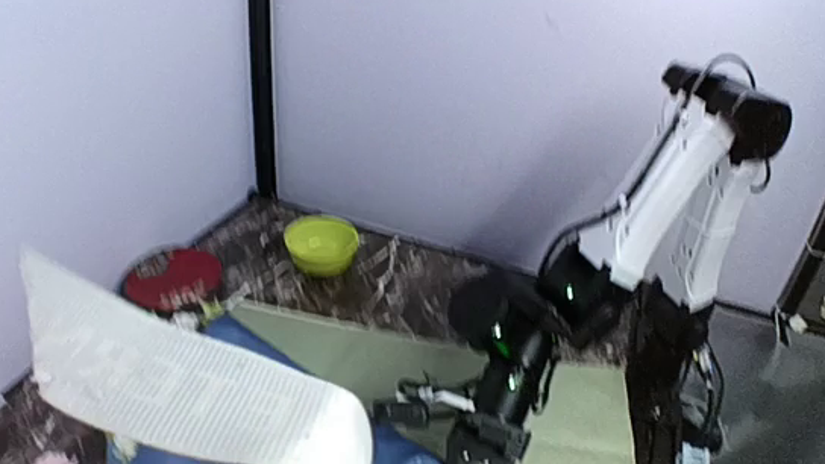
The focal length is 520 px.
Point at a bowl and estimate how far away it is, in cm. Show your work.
Location: (320, 243)
Edges: (285, 247), (358, 247)
Span in pixels = 358 - 285 = 73 px
Real span ~ 11.2 cm
Depth = focal length * real span / span in pixels = 520 * 11.2 / 73 = 79.8 cm
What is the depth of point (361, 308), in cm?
74.4
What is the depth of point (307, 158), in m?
1.016
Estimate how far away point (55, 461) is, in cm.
42.1
